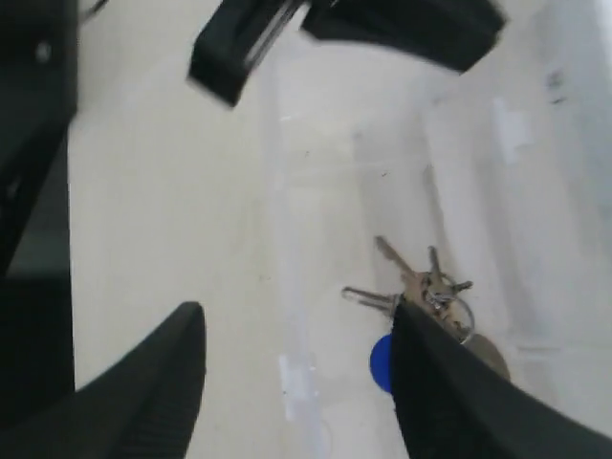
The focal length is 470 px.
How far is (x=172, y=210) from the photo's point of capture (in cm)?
34.9

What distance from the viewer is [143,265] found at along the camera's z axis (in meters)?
0.336

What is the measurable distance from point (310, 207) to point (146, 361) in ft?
0.924

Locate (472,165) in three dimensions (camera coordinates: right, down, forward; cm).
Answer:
(13.9, -3.5, 39.1)

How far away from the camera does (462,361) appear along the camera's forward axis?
9.0 cm

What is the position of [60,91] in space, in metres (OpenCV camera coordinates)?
(-0.182, -0.087, 0.355)

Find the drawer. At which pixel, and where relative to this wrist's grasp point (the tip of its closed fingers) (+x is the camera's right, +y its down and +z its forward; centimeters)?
[287, 239], offset (-1.3, -0.8, 23.5)

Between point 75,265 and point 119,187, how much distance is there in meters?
0.062

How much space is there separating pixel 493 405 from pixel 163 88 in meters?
0.352

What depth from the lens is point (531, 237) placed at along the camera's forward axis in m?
0.382

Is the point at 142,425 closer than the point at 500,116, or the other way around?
the point at 142,425

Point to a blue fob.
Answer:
(382, 362)

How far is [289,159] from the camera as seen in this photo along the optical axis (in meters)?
0.371

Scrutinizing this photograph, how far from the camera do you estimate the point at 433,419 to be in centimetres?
9.2

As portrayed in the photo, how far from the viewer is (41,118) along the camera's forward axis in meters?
0.349

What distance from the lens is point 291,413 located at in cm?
32.5

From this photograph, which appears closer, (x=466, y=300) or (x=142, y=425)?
(x=142, y=425)

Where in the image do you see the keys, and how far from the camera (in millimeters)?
[426,284], 359 millimeters

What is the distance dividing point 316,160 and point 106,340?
199 millimetres
